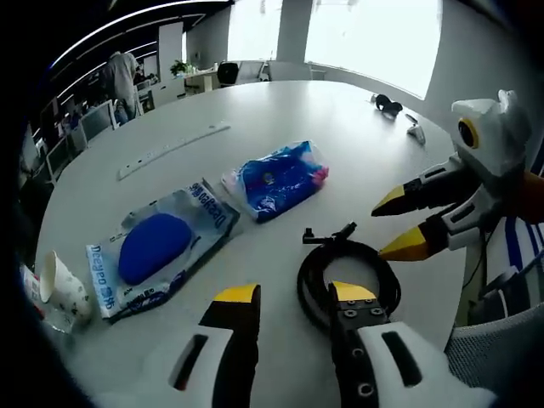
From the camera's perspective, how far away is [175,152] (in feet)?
1.01

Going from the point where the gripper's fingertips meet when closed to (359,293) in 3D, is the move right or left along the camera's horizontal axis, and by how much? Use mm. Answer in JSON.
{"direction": "right", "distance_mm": 43}

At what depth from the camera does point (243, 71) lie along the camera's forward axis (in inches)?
67.35

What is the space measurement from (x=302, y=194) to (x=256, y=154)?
134 millimetres

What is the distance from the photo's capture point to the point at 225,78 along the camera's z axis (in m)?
1.74

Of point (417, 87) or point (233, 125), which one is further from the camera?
point (417, 87)

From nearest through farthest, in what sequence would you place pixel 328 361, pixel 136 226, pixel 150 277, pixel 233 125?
pixel 328 361 < pixel 150 277 < pixel 136 226 < pixel 233 125

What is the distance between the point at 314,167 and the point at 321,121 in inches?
10.69

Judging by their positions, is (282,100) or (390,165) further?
(282,100)

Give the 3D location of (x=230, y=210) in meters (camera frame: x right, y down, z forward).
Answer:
(-0.063, 0.001, 0.191)

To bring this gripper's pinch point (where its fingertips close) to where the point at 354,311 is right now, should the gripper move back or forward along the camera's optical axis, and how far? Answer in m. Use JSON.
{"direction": "back", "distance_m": 0.052}

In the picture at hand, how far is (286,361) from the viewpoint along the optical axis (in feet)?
0.37

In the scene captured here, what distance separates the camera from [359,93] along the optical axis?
0.99 meters

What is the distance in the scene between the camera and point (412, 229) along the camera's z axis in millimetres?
129

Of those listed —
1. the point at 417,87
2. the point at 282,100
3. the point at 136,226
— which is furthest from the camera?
the point at 417,87

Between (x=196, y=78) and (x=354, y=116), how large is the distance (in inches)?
169.78

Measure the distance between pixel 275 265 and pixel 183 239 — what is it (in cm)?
10.7

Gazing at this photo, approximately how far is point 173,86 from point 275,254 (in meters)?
3.20

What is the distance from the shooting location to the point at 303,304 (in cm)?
15.1

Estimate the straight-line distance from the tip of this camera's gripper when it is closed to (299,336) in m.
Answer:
0.06

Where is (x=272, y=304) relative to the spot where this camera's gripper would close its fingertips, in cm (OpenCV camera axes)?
(-1.2, 3.8, 2.6)

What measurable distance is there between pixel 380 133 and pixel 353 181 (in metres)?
0.32

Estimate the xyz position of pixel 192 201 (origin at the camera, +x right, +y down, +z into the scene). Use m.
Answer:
(-0.121, -0.010, 0.206)

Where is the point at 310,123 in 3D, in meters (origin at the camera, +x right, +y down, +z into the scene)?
(0.060, -0.229, 0.441)

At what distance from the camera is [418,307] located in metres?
0.15

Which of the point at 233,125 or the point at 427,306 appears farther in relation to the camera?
the point at 233,125

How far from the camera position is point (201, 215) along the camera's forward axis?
0.20m
